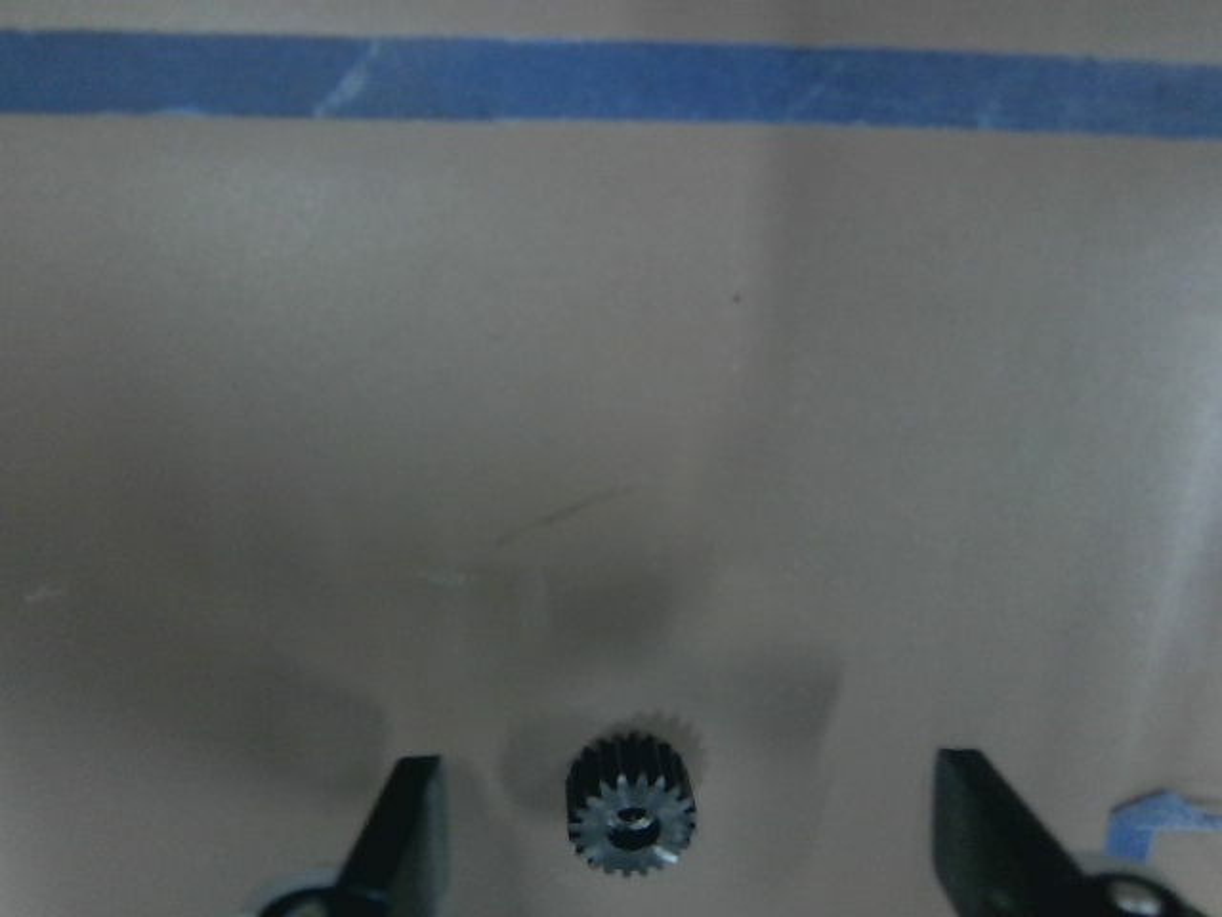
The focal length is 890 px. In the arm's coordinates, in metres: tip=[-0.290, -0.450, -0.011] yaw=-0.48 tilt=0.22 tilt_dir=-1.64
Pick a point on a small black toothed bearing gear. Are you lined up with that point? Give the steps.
Small black toothed bearing gear: pixel (631, 788)
Where the gripper would land: (684, 779)
Error right in the image ≈ -0.010 m
Error up in the image ≈ 0.008 m
Image right, in the arm's axes = (cos(yaw), sin(yaw)) = (cos(-0.48), sin(-0.48)) = (0.887, -0.462)
Image up, in the arm's axes = (-sin(yaw), cos(yaw)) = (0.462, 0.887)
Move = error right × image right + error up × image up = -0.010 × (0.887, -0.462) + 0.008 × (0.462, 0.887) = (-0.005, 0.012) m
New position = tip + move = (-0.290, -0.450) + (-0.005, 0.012) = (-0.295, -0.438) m
Distance to move = √((-0.005)² + 0.012²) = 0.013 m
Lined up (within 0.02 m)? 0.013 < 0.02, so yes
